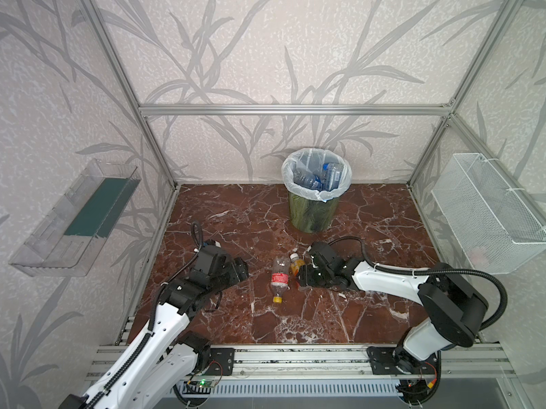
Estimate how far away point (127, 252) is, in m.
0.93
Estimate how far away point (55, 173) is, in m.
0.64
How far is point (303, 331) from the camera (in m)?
0.81
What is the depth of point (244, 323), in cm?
82.8
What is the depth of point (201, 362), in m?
0.66
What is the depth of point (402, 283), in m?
0.52
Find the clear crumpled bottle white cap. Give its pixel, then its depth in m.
(302, 176), 0.978 m
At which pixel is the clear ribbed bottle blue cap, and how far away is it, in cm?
(333, 171), 91.3 cm
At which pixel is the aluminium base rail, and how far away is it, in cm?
(226, 370), 73.3 cm
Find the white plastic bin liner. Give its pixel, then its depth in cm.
(315, 156), 98.8 cm
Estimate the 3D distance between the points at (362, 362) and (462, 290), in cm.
44.2
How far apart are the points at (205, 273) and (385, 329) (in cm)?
62.0
